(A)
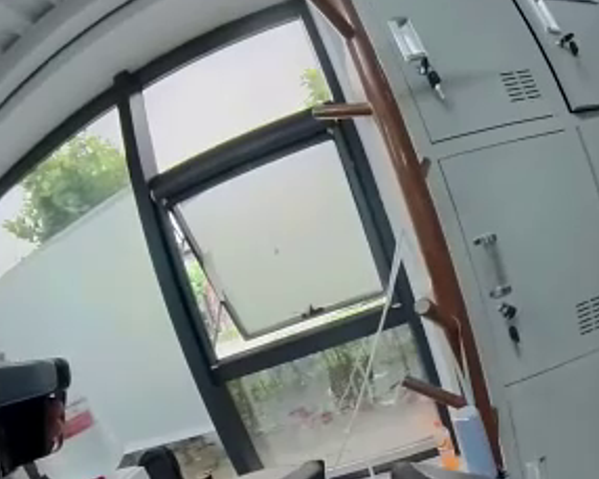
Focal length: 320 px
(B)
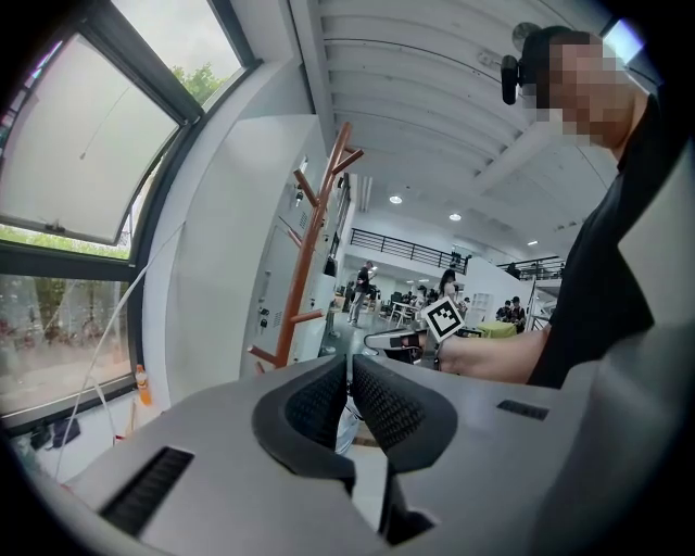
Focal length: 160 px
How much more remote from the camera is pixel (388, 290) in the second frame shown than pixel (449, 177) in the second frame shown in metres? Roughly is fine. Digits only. 2.9
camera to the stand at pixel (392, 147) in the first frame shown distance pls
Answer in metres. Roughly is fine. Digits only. 0.4
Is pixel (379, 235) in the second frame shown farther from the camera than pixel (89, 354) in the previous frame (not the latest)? yes
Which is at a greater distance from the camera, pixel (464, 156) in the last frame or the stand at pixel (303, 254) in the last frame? pixel (464, 156) in the last frame
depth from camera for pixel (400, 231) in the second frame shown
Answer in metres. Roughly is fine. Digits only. 4.6
